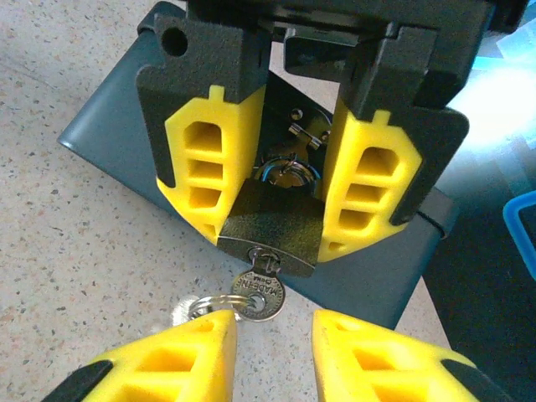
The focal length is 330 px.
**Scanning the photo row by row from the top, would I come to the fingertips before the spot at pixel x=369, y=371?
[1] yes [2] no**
1

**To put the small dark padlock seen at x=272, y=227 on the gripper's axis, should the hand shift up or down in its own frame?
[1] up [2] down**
1

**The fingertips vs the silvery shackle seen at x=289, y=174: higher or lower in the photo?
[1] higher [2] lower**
2

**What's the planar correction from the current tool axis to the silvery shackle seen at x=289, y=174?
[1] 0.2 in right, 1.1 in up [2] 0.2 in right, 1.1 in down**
1

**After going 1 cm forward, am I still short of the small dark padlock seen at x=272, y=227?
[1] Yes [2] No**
1

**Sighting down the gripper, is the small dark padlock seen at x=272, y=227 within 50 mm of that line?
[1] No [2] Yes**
2

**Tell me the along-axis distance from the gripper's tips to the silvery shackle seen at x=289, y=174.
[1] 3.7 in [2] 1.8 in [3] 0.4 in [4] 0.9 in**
2

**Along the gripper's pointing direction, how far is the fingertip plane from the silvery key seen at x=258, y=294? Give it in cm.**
1.1 cm.

